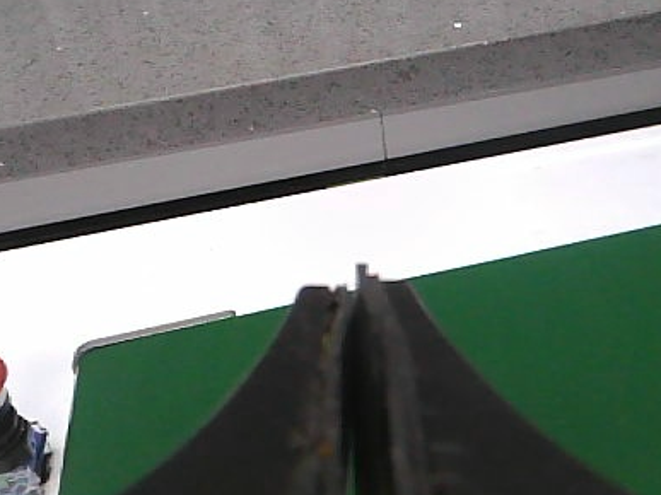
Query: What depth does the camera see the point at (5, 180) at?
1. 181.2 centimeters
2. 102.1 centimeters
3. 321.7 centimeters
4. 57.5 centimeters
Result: 4.
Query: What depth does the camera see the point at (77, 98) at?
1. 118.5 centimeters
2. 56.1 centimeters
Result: 2.
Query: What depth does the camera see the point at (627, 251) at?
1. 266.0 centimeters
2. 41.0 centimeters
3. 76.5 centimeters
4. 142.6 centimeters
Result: 2.
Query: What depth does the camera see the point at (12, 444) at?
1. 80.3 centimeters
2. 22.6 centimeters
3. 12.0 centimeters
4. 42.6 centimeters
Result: 4.
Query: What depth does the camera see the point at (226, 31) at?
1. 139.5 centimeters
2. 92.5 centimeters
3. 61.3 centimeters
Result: 3.
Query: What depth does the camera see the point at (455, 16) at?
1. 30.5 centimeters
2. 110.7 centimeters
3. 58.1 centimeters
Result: 3.
